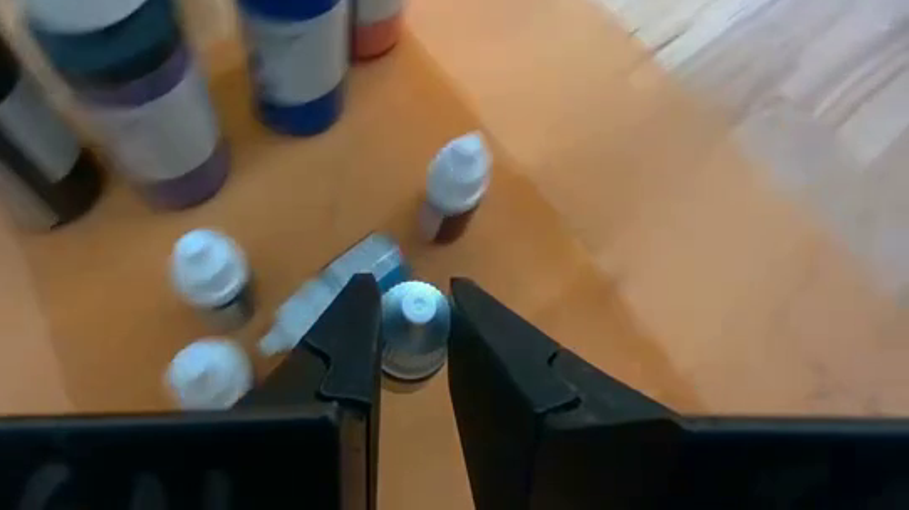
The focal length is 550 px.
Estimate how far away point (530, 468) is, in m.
0.06
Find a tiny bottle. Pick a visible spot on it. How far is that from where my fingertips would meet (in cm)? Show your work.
Where the fingertips would meet: pixel (426, 308), depth ≈ 11.0 cm
Tiny bottle: pixel (460, 171), depth ≈ 15.0 cm
Forward = object depth - fingertip depth = 15.0 - 11.0 = 4.0 cm
Right of the fingertips ≈ 1.3 cm
Down from the fingertips ≈ -3.0 cm
Total distance = √(forward² + right² + down²) = √(4.0² + 1.3² + (-3.0)²) = 5.2 cm
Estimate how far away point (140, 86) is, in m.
0.13
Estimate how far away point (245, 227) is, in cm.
18.4
